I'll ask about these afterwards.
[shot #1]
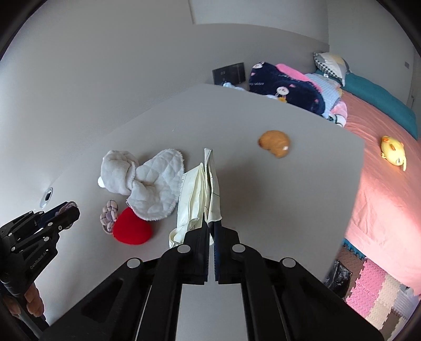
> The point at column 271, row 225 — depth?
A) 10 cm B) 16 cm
B)
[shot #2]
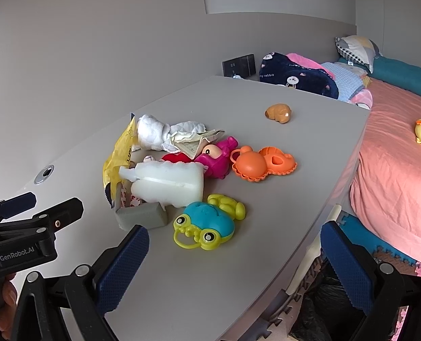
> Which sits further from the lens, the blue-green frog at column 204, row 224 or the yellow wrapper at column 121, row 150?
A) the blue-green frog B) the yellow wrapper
B)
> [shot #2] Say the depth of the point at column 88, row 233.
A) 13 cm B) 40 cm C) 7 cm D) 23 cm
D)
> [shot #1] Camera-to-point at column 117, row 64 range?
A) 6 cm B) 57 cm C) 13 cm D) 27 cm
D)
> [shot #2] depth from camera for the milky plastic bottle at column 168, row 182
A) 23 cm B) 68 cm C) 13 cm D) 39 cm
A)
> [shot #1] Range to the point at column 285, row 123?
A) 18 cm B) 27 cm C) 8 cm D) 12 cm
B)
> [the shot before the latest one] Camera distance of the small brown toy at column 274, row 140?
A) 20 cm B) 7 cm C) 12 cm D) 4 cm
A)
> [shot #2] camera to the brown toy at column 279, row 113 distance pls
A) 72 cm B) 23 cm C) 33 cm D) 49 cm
C)
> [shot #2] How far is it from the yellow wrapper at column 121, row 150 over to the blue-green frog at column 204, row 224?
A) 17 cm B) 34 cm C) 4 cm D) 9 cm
A)
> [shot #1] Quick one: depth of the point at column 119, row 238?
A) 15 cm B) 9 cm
A)
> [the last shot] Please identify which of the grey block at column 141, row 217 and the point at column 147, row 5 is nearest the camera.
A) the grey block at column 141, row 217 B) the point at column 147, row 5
A)
